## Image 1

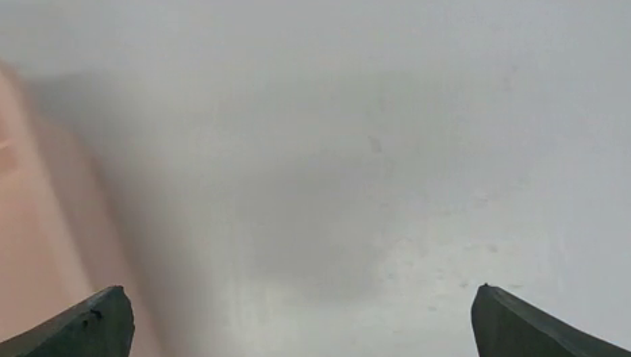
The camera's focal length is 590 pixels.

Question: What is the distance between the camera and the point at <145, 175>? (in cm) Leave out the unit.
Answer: 41.2

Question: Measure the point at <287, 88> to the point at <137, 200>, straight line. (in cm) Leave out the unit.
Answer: 13.2

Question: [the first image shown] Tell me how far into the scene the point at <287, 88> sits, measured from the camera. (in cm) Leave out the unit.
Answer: 41.6

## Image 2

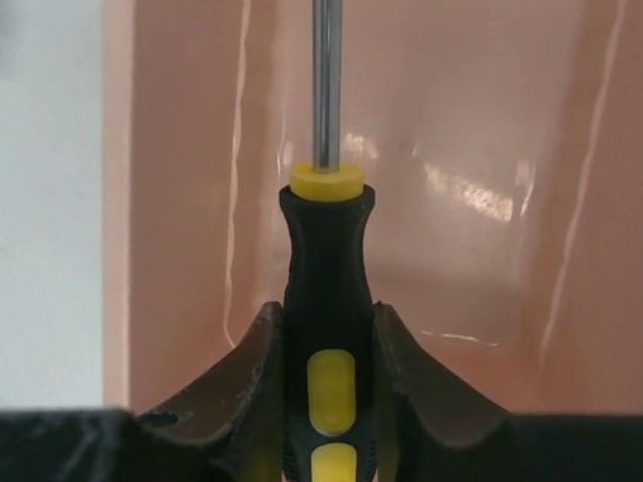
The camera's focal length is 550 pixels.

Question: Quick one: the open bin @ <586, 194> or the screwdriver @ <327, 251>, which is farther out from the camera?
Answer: open bin

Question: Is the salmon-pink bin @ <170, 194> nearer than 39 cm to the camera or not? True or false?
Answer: True.

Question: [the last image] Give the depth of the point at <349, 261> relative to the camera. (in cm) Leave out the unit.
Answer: 12.8

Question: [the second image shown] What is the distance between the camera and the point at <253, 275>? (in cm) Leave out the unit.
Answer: 34.7

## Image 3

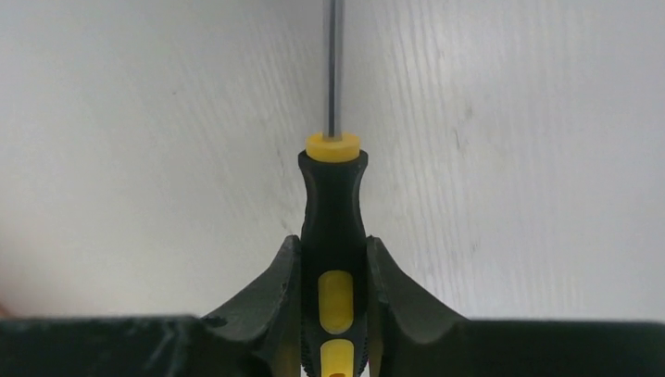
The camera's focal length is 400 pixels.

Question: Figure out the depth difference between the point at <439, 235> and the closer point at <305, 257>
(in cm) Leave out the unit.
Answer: 10.5

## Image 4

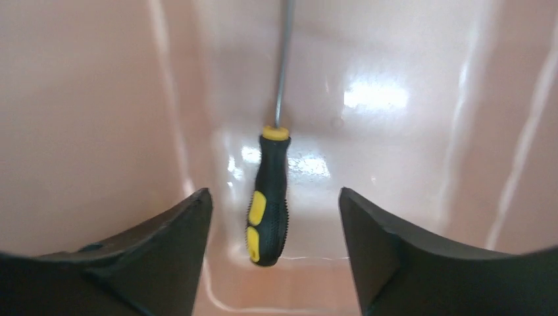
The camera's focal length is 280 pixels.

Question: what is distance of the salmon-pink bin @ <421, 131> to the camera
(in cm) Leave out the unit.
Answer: 18.1

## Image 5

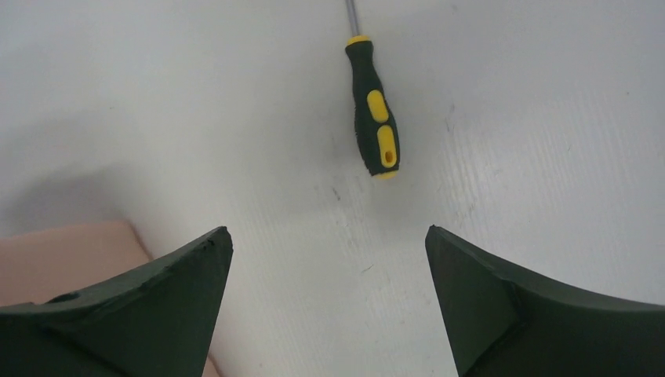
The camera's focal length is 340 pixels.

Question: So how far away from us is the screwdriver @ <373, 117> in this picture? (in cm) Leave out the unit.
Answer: 24.3

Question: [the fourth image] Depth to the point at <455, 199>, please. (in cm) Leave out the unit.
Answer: 19.6

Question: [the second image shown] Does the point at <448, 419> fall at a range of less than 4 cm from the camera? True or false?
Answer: False.

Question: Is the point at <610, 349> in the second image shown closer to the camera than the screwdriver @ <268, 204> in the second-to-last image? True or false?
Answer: False.

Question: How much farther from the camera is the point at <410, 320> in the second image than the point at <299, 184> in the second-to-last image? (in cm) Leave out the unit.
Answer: 14.3

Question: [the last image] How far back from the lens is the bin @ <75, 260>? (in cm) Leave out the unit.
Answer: 24.9

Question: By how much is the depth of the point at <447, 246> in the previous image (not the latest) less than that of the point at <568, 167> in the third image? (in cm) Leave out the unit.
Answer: 12.3

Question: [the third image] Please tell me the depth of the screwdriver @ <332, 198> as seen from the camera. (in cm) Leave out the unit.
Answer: 12.7

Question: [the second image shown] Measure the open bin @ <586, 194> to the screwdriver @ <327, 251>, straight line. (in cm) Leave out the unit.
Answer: 20.5

